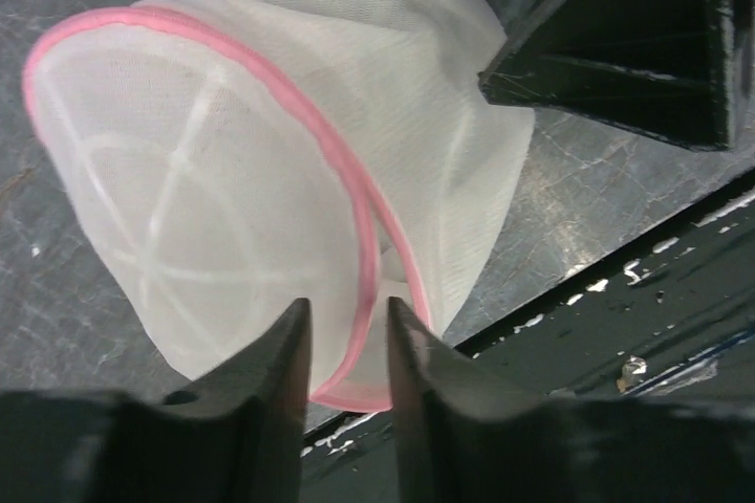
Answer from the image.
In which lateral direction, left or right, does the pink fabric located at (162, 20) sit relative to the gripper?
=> left
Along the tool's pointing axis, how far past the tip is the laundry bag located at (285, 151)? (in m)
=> 0.049
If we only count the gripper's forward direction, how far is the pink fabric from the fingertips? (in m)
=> 0.071
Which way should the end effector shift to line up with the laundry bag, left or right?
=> left
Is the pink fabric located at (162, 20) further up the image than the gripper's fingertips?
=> yes
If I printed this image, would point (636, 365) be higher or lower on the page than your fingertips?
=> lower
